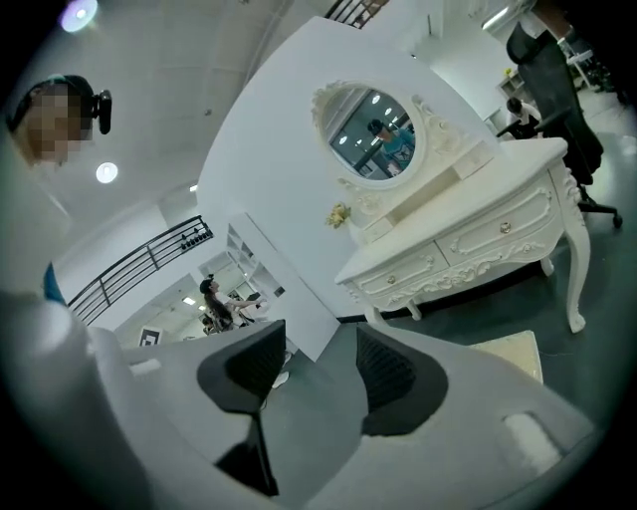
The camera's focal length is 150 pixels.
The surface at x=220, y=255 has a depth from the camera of 3.29 metres.
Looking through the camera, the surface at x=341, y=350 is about 1.39 metres away.
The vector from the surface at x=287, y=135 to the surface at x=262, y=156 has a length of 0.35 metres.
